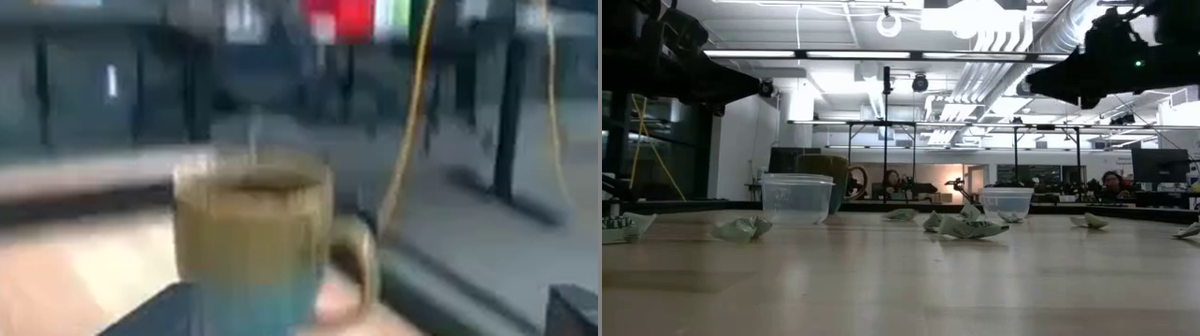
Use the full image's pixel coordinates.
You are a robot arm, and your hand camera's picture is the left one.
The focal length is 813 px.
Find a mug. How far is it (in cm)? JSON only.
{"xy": [268, 252], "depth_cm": 47.5}
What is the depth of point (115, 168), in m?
0.852
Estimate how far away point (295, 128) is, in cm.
417.7
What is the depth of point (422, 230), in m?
3.065
